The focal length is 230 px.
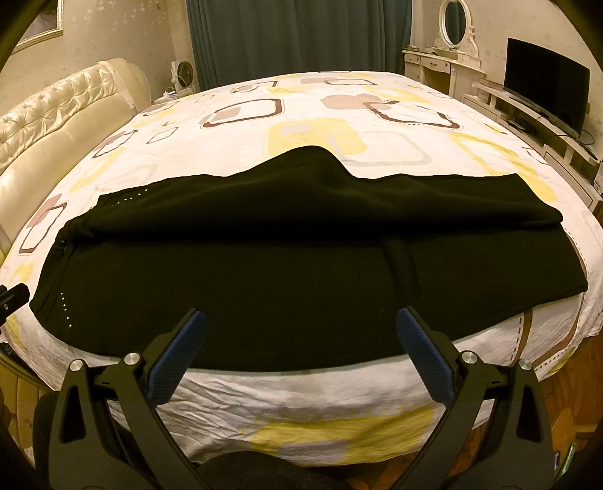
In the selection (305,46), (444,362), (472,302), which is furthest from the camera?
(305,46)

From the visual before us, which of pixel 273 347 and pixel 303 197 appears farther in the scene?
pixel 303 197

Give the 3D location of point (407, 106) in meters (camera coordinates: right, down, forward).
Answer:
(0.336, -0.435, 0.586)

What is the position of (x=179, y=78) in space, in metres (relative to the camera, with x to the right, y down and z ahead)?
(-1.401, -1.903, 1.894)

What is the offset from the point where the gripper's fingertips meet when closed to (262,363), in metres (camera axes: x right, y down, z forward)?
(-0.030, 0.053, 0.027)

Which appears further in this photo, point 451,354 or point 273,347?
point 273,347

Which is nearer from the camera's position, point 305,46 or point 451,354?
point 451,354

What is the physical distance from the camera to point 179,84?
1938 mm

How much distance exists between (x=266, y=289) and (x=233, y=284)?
0.031 meters

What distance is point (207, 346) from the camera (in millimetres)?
165

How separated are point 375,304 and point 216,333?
0.131 metres

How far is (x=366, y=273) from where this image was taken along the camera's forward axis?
0.197 m

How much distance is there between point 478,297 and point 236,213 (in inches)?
9.87

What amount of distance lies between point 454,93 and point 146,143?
8.266 feet

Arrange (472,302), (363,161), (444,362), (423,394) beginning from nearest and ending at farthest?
1. (444,362)
2. (423,394)
3. (472,302)
4. (363,161)

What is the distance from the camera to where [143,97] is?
123.7cm

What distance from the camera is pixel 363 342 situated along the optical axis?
159mm

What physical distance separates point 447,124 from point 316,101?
1.303 feet

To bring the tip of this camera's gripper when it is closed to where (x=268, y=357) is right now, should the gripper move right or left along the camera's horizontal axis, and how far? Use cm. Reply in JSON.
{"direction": "left", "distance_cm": 2.6}

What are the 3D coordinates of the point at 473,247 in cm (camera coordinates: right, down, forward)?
(18.5, 0.4, 20.0)

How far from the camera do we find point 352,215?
21.4cm

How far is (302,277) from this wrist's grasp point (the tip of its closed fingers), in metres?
0.071

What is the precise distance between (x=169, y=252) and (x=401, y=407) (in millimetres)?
276

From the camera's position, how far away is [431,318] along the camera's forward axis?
6.37 inches

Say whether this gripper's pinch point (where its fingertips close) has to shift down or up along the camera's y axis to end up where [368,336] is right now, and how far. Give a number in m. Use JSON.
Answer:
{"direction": "down", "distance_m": 0.034}

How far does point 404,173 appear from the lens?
1.034 ft

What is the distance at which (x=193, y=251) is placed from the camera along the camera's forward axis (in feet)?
0.758
